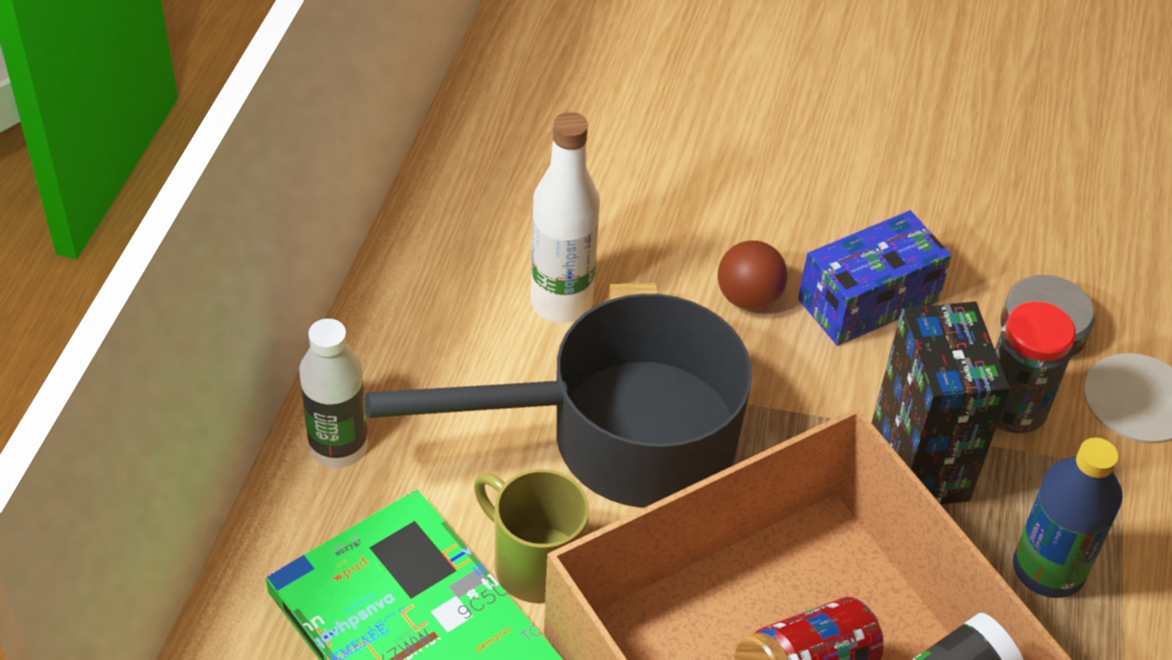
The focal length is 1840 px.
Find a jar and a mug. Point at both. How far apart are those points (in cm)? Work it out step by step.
Jar: at (1033, 363), depth ~ 160.6 cm
Mug: at (533, 520), depth ~ 158.4 cm
Gap across the image ~ 45.6 cm
Depth gap = 160.6 - 158.4 = 2.2 cm
Distance = sqrt(gap across the image**2 + depth gap**2) = sqrt(45.6**2 + 2.2**2) = 45.7 cm
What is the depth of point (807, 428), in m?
1.679
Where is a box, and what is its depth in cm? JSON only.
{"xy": [942, 397], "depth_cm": 150.4}
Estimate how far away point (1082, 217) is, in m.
1.867
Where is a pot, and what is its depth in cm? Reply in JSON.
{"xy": [628, 393], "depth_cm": 169.1}
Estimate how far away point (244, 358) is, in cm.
153.5
